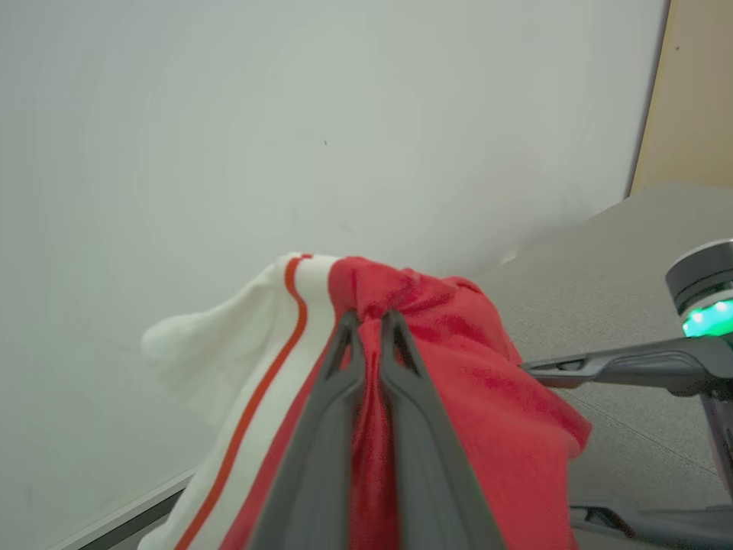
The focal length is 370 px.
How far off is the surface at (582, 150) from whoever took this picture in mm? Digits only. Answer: 1127
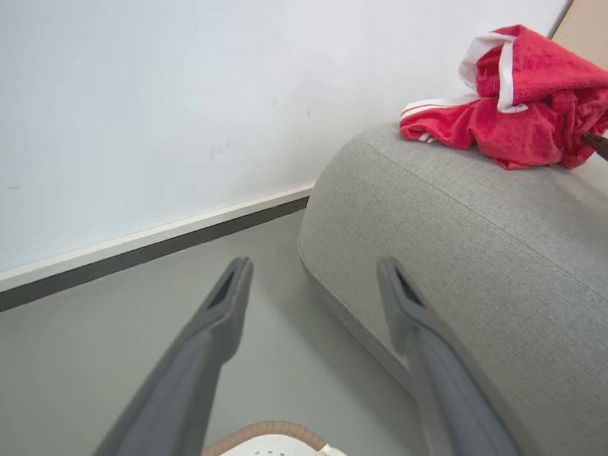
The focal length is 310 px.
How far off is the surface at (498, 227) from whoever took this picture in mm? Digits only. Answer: 312
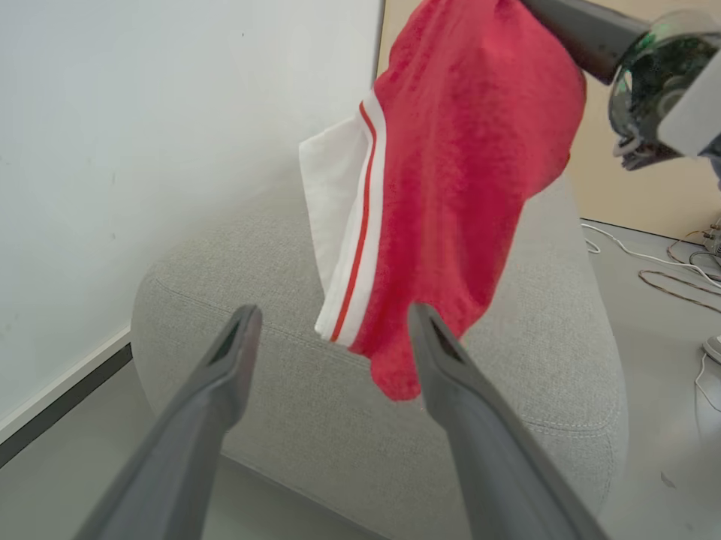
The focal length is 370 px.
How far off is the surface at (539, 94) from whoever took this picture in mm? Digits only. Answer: 158
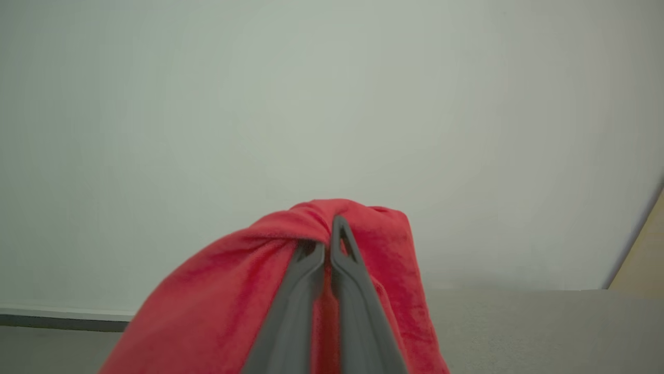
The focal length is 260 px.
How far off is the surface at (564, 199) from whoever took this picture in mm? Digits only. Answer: 741
